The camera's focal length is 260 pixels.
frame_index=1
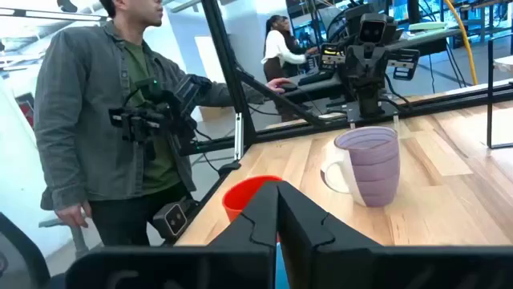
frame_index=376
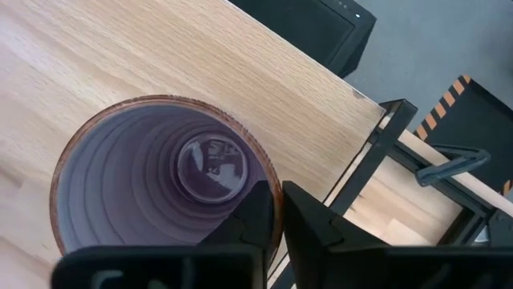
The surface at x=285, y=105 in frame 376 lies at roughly 194 mm from the camera.
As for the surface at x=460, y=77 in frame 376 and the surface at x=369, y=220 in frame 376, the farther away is the surface at x=460, y=77 in frame 376.
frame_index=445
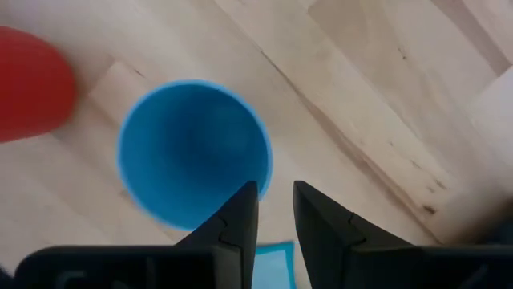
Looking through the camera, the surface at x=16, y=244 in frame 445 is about 255 mm away.
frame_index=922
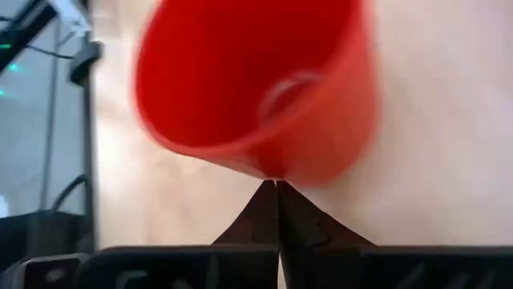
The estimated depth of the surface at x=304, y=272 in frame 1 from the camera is 69 mm.
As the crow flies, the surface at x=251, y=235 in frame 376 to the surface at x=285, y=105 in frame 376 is 143 mm.
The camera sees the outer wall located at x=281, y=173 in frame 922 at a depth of 117 mm.
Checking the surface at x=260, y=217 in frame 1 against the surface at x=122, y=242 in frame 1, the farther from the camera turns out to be the surface at x=122, y=242 in frame 1.
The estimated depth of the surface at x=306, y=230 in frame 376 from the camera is 76 mm.
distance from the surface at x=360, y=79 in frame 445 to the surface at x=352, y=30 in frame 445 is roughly 40 mm
